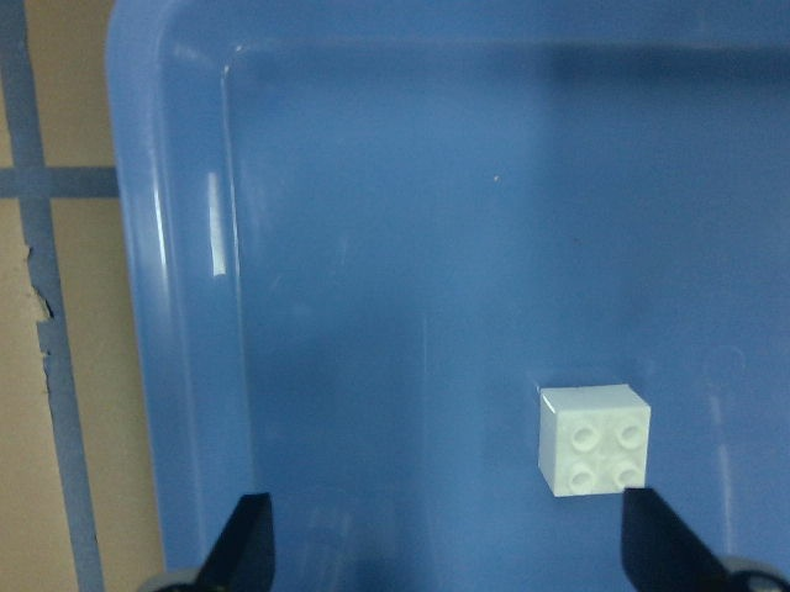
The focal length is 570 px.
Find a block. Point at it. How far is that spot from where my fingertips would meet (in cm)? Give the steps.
Where the fingertips would meet: pixel (442, 503), depth ~ 16.0 cm
Block: pixel (594, 426), depth ~ 19.1 cm
Forward = object depth - fingertip depth = 19.1 - 16.0 = 3.1 cm
Right of the fingertips ~ 5.3 cm
Down from the fingertips ~ -1.5 cm
Total distance = sqrt(forward**2 + right**2 + down**2) = sqrt(3.1**2 + 5.3**2 + (-1.5)**2) = 6.3 cm
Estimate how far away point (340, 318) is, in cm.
19.9
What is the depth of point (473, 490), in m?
0.218
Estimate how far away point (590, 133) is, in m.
0.188
